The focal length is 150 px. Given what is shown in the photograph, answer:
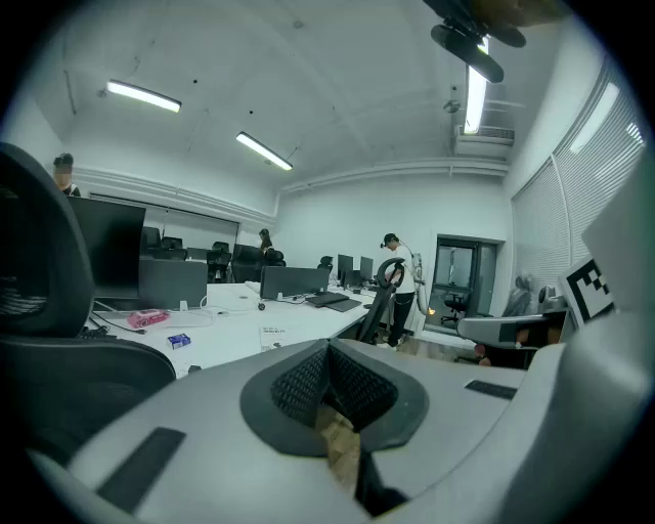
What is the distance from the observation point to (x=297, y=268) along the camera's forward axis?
1.258 meters

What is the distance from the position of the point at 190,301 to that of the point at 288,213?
12.470ft

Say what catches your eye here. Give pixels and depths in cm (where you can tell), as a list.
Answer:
- person (407, 268)
- white desk (235, 343): 48.8 cm

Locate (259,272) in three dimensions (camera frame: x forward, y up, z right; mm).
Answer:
(1886, -127, -870)

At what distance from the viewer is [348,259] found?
7.856ft

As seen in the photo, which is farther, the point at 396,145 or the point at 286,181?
the point at 286,181

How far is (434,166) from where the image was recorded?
1.967 m

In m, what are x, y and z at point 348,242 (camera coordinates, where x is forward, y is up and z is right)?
(3.063, 0.421, 0.430)

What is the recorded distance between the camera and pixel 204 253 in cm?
291.3

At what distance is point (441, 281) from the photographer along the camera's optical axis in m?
2.382

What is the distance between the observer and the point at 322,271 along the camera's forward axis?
1551mm

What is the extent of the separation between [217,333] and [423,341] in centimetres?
274.7

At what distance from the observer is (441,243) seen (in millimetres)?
2346

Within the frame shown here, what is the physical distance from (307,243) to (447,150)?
3.540 meters

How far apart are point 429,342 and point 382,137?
363.1cm

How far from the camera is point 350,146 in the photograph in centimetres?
263.3

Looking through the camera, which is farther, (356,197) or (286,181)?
(286,181)

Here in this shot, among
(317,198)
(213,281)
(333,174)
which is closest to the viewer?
(213,281)
